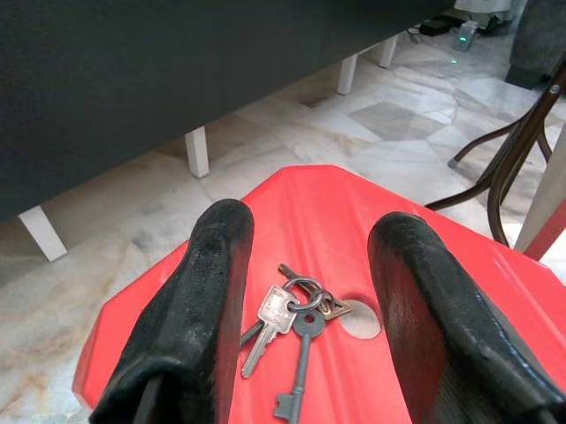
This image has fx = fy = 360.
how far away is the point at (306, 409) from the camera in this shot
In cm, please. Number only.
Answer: 18.3
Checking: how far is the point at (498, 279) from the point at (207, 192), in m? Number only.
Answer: 0.773
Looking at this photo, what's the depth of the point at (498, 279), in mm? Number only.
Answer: 258
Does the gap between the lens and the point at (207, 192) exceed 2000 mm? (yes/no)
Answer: no
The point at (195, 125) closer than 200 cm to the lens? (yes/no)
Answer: yes
